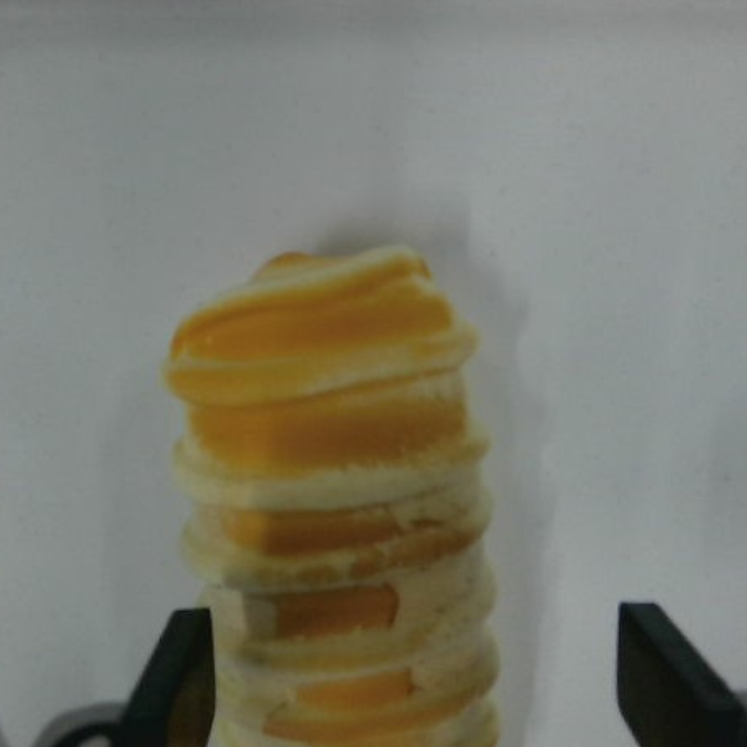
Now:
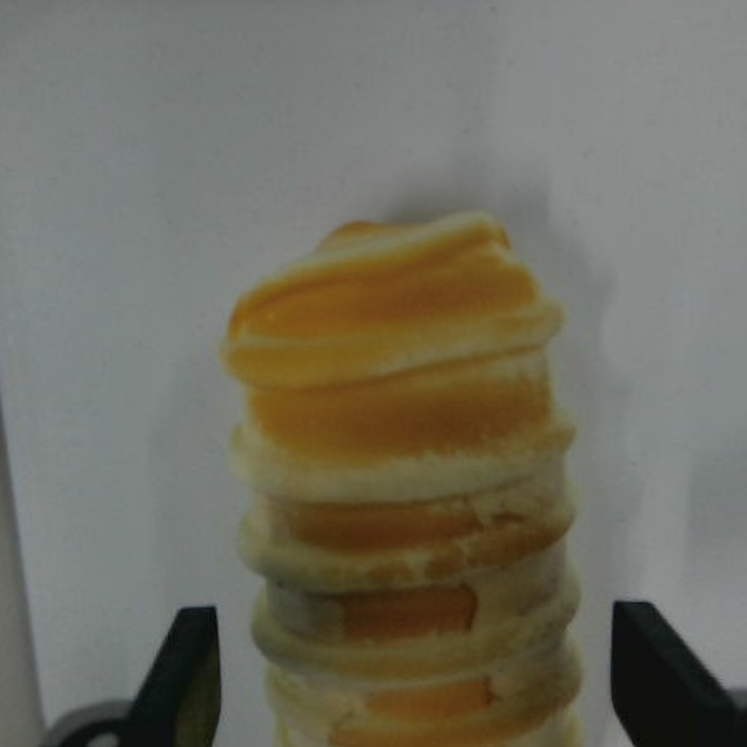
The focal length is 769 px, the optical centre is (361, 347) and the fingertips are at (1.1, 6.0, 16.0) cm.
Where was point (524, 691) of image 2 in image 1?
[443, 681]
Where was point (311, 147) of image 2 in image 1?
[251, 181]
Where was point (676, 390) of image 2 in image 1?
[584, 405]
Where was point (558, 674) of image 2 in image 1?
[474, 666]
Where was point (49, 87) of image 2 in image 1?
[4, 122]
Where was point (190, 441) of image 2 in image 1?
[136, 452]
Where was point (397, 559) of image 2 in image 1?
[324, 562]
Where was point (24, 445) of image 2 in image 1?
out of view
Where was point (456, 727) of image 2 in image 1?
[380, 716]
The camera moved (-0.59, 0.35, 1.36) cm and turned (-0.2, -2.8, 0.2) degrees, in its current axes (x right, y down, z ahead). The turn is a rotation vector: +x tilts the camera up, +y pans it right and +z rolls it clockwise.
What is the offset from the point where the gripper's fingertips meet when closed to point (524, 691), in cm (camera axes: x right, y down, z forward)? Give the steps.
In image 1: (443, 681)
Lens distortion: small
With the camera's turn undone = (443, 681) rotated by (0.2, 2.8, -0.2) degrees = (482, 680)
Shift in x = 482 - 524 = -42 px
Pixels from centre = 482 - 361 = 121 px
Depth = (focal length · move right - pixels from centre · move ahead) / shift = (769 · (-0.59) - 121 · 1.36) / (-42) = (-453.71 - 164.56) / (-42) = -618.27 / (-42) = 14.7 cm
Right of the camera = (x - centre x) · depth / focal length = (524 - 361) · 14.7 / 769 = 3.1 cm
Down from the camera = (y - centre y) · depth / focal length = (691 - 347) · 14.7 / 769 = 6.6 cm
From the fingertips = (right, down, depth) - fingertips = (3.1, 6.6, 14.7) - (1.1, 6.0, 16.0) = (2.0, 0.6, -1.3) cm
If I closed now, would that point be between the fingertips? maybe
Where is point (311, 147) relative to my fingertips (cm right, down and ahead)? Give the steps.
In image 1: (251, 181)
Lens distortion: small
With the camera's turn undone = (251, 181) rotated by (0.2, 2.8, -0.2) degrees = (288, 179)
Shift in y = 179 - 147 = 32 px
Pixels from centre = 179 - 347 = -168 px
Depth = (focal length · move down - pixels from centre · move ahead) / shift = (769 · 0.35 - (-168) · 1.36) / 32 = (269.15 - (-228.48)) / 32 = 497.63 / 32 = 15.6 cm
Right of the camera = (x - centre x) · depth / focal length = (311 - 361) · 15.6 / 769 = -1.0 cm
Down from the camera = (y - centre y) · depth / focal length = (147 - 347) · 15.6 / 769 = -4.1 cm
From the fingertips = (right, down, depth) - fingertips = (-1.0, -4.1, 15.6) - (1.1, 6.0, 16.0) = (-2.1, -10.1, -0.4) cm
If I closed now, would that point be between the fingertips? no
